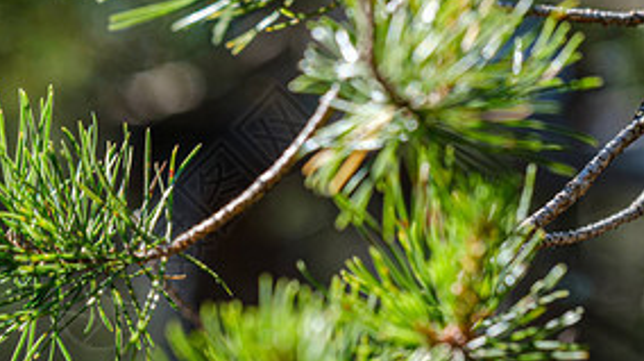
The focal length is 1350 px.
What distance separates the thin brown twig at x=246, y=194 from the camera (inches)? Leave out the unit.
20.4
Distance, the spot at pixel x=515, y=78 to the thin brown twig at x=246, y=194 (inches)? Leave out the unit.
4.5
From the spot at pixel x=431, y=316, how far is the spot at pixel x=53, y=264 (inches)? Leave out the unit.
5.9
What's the depth to the spot at pixel x=416, y=121 (inches)? Leave out the unit.
17.9
Which is nearer to us in this shot, the spot at pixel x=53, y=264 or the spot at pixel x=515, y=78?
spot at pixel x=515, y=78
the depth at the spot at pixel x=431, y=316 (inches)? Leave out the unit.
20.0
